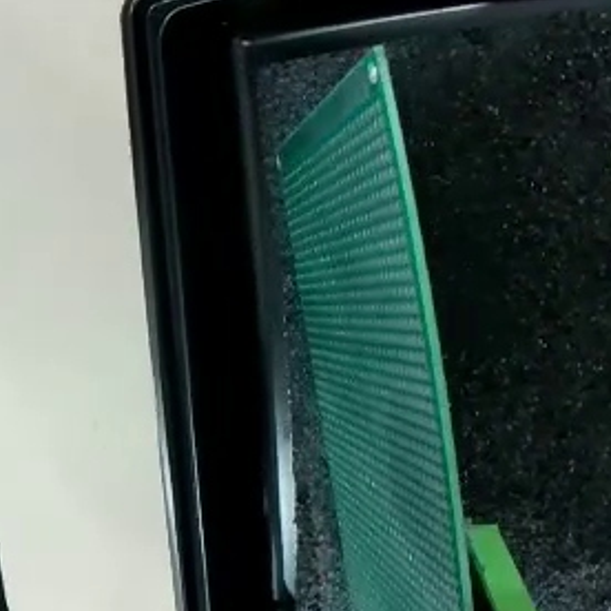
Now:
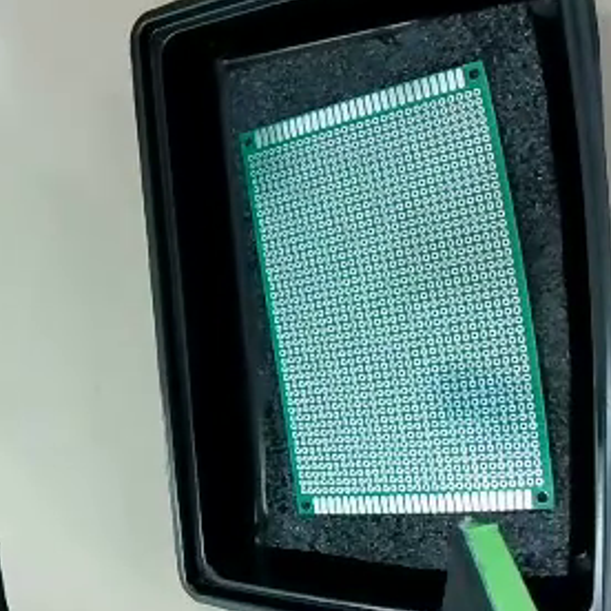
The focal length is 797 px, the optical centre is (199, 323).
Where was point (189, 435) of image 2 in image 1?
[199, 512]
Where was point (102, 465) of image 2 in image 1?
[106, 510]
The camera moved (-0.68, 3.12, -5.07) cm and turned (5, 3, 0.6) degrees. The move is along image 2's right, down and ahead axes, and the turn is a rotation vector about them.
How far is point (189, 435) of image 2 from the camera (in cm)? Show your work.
In image 1: (199, 512)
Lens distortion: small
Without the rotation = (199, 512) rotated by (-5, -3, -0.6) degrees = (159, 588)
Disparity in y = 588 - 435 = 153 px
Pixels from centre = 588 - 323 = 265 px
Depth = (focal length * move down - pixels from centre * move ahead) / disparity = (797 * 3.12 - 265 * (-5.07)) / 153 = (2486.64 - (-1343.55)) / 153 = 3830.19 / 153 = 25.0 cm
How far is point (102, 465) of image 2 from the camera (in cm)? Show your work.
In image 1: (106, 510)
Lens distortion: small
Without the rotation = (106, 510) rotated by (-5, -3, -0.6) degrees = (63, 588)
Disparity in y = 588 - 465 = 123 px
Pixels from centre = 588 - 323 = 265 px
Depth = (focal length * move down - pixels from centre * move ahead) / disparity = (797 * 3.12 - 265 * (-5.07)) / 123 = (2486.64 - (-1343.55)) / 123 = 3830.19 / 123 = 31.1 cm
